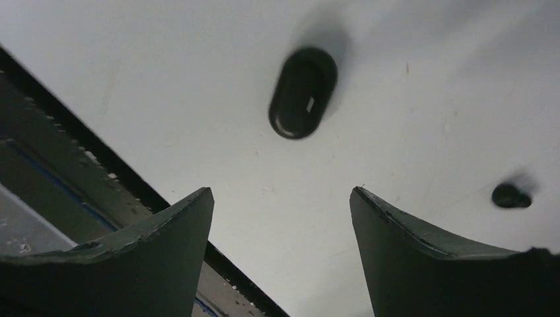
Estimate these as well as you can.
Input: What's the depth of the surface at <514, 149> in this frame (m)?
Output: 0.209 m
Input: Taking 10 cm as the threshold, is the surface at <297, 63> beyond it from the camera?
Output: yes
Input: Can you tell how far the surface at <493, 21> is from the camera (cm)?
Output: 17.4 cm
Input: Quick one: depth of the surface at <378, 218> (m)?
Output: 0.104 m
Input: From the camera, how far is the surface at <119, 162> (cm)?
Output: 27.0 cm
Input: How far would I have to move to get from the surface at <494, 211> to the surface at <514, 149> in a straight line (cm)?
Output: 5.8 cm
